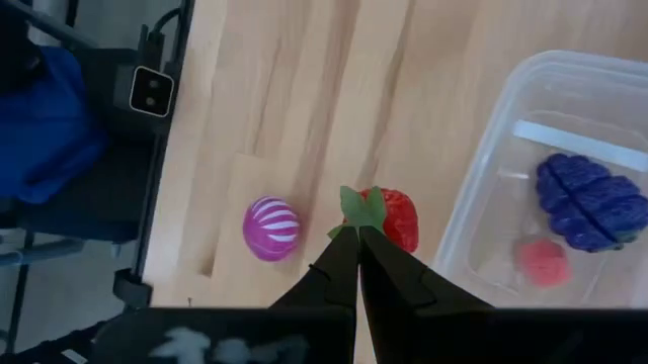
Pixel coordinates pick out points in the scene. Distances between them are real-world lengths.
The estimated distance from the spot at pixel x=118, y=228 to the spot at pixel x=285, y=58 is 71.7 cm.
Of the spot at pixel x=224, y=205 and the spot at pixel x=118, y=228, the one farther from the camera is the spot at pixel x=118, y=228.
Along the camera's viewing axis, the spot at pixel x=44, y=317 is 157.5 cm out.
